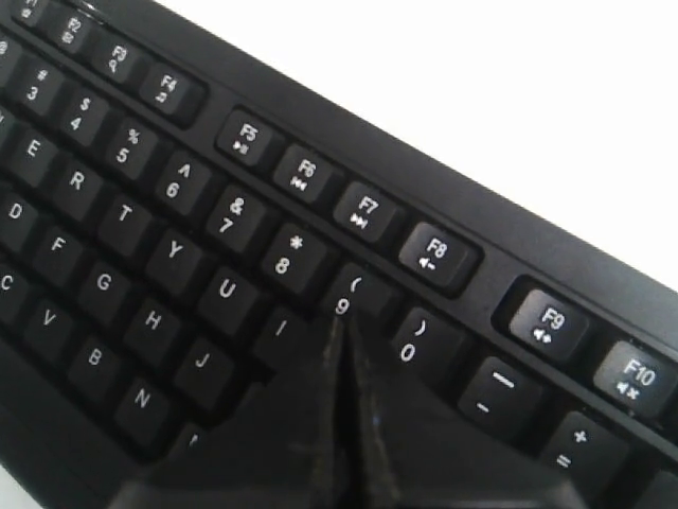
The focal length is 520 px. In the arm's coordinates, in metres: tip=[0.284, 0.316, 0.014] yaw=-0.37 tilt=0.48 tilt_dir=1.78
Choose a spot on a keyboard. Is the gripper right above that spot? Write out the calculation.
Keyboard: at (126, 213)
Where the gripper would land: (351, 374)
Error right in the image ≈ -0.066 m
Error up in the image ≈ 0.039 m
Image right, in the arm's axes = (cos(yaw), sin(yaw)) = (cos(-0.37), sin(-0.37)) = (0.932, -0.362)
Image up, in the arm's axes = (-sin(yaw), cos(yaw)) = (0.362, 0.932)
Move = error right · image right + error up · image up = -0.066 · (0.932, -0.362) + 0.039 · (0.362, 0.932) = (-0.047, 0.060) m
Target = tip + move = (0.284, 0.316) + (-0.047, 0.060) = (0.237, 0.376) m
Distance to move = √((-0.047)² + 0.060²) = 0.076 m
Lined up (within 0.02 m)? 0.076 ≥ 0.02, so no
